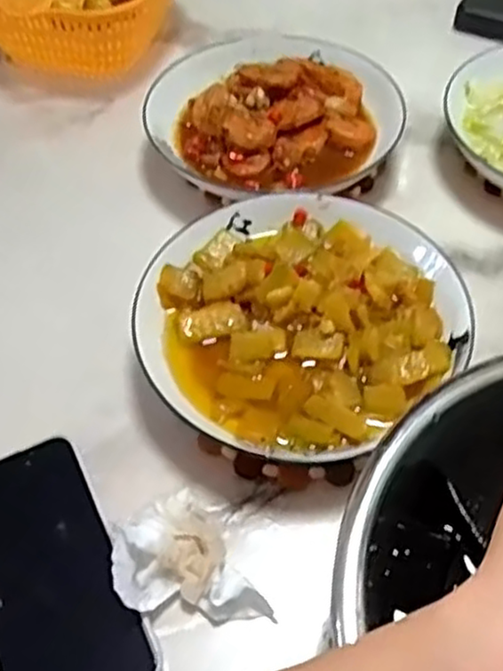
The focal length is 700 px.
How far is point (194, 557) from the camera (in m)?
0.336
